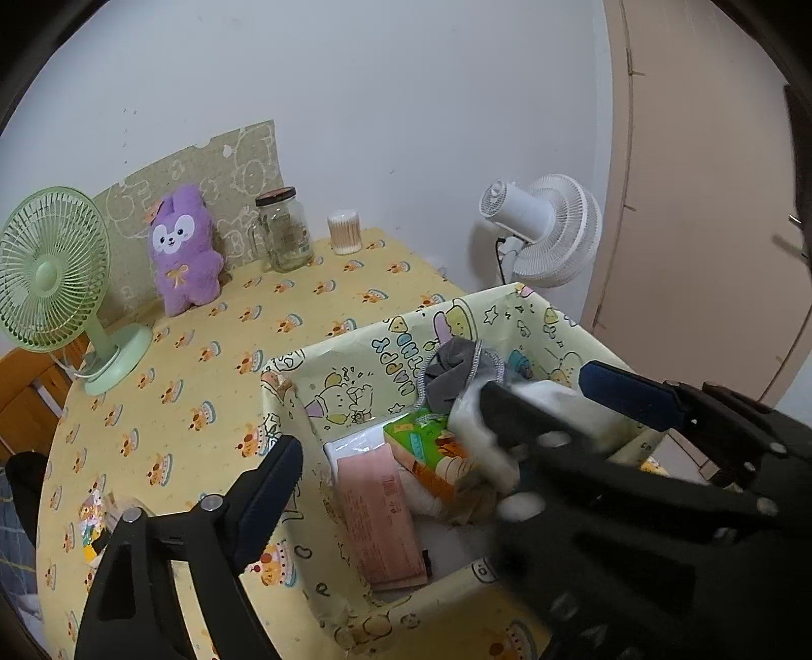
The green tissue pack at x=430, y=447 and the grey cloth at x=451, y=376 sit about 5 cm from each other.
